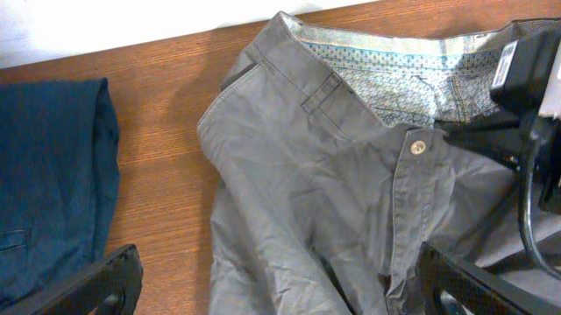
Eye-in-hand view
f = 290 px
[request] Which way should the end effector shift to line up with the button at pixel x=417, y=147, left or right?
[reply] right
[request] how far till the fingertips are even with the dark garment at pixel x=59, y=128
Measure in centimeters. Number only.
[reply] 17.5
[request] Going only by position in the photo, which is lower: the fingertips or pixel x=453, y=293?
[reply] pixel x=453, y=293
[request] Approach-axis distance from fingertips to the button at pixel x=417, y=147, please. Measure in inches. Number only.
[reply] 7.6
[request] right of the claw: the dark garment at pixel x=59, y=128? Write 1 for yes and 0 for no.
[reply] 0
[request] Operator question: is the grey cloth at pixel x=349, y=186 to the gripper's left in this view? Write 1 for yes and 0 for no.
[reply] 0
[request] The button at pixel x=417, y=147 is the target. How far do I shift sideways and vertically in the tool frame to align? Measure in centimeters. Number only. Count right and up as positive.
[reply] (13.9, -4.5)
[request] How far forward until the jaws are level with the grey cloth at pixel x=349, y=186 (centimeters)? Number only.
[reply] 18.7
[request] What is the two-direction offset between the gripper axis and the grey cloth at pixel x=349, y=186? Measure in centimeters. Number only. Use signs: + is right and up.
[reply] (7.2, -8.8)
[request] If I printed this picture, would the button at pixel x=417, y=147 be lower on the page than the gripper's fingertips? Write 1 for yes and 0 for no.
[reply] 0
